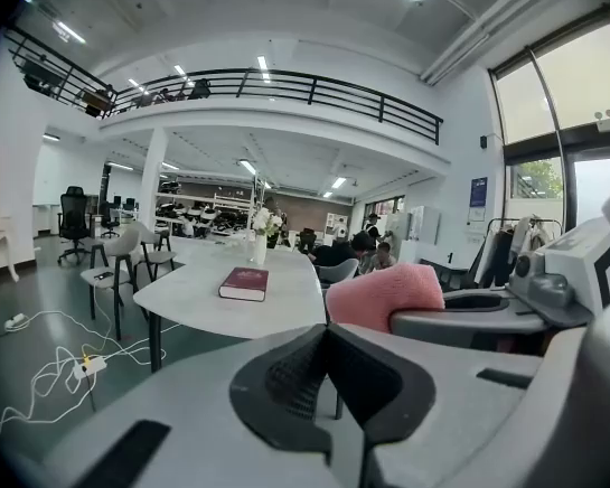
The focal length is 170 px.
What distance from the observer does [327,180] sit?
15.962 ft

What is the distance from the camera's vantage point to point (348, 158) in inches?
139.14

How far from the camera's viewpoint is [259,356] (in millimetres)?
67

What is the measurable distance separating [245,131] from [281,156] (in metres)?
1.594

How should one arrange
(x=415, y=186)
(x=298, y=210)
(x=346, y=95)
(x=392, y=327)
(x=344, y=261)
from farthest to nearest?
1. (x=298, y=210)
2. (x=415, y=186)
3. (x=346, y=95)
4. (x=344, y=261)
5. (x=392, y=327)

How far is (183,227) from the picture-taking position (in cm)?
520.7

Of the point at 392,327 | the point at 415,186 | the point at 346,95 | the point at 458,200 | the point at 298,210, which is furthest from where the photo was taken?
the point at 298,210

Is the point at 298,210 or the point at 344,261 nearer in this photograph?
the point at 344,261

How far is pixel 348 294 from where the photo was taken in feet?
0.459

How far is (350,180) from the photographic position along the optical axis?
13.838 feet

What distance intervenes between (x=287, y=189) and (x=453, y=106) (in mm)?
4799

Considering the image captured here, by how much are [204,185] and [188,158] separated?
4.012 feet

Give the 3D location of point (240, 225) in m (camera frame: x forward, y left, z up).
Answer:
(2.671, 1.051, 0.296)

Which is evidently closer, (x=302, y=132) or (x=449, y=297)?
(x=449, y=297)

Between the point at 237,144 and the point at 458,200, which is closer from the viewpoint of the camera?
the point at 458,200

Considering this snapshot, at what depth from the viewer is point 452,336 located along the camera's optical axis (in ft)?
0.238

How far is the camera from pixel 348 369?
0.256 feet

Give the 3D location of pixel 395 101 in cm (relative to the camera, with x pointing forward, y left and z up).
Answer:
(241.2, -169.5, 279.8)

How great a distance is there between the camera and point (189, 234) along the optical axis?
5392 millimetres

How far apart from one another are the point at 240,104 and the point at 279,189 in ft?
10.009

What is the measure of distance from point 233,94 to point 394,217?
422.5 centimetres

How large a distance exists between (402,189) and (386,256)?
2.588 metres

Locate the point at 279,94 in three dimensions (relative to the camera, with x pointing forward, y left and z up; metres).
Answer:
(2.434, 0.518, 2.654)
